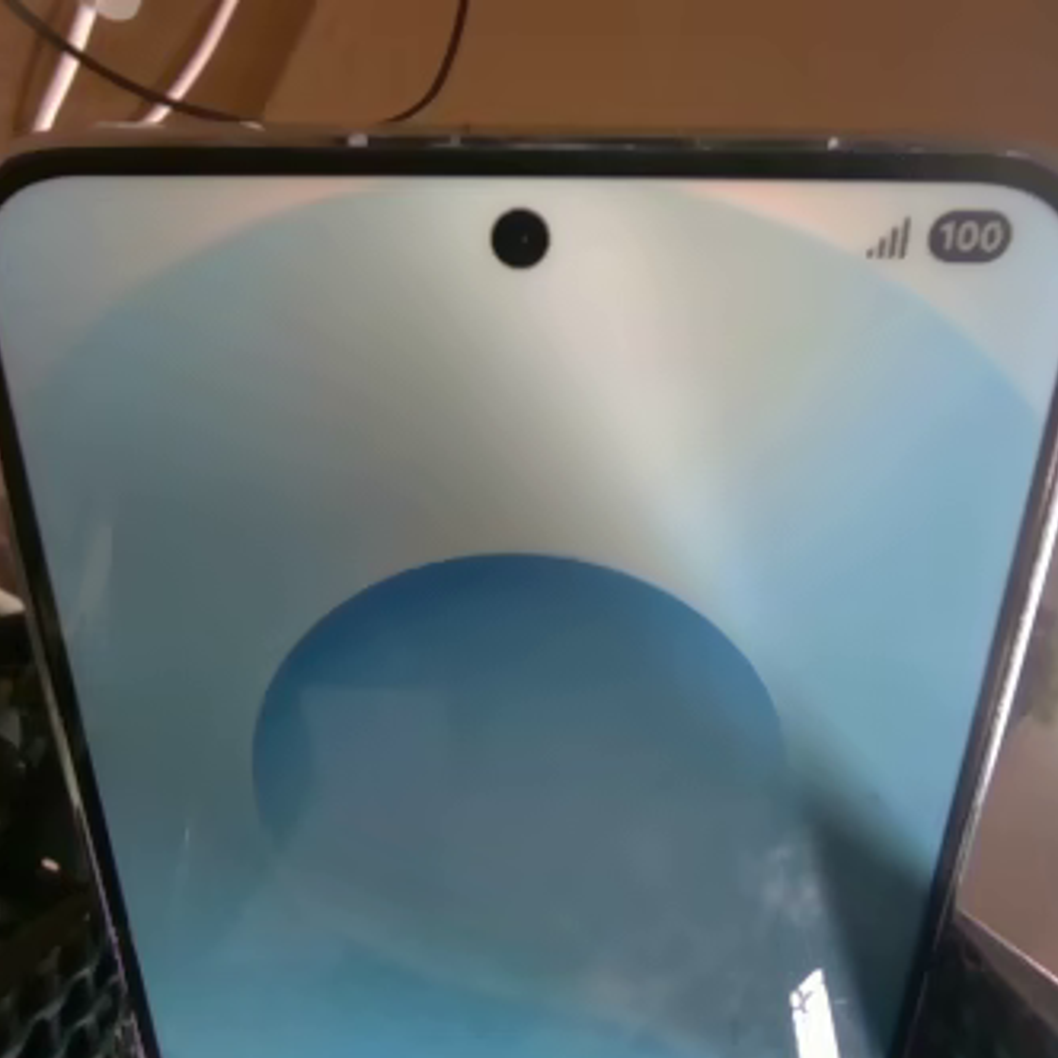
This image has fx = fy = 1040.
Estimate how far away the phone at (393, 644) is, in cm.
7.4
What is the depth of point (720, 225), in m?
0.06
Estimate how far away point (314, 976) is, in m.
0.09
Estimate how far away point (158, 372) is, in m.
0.07
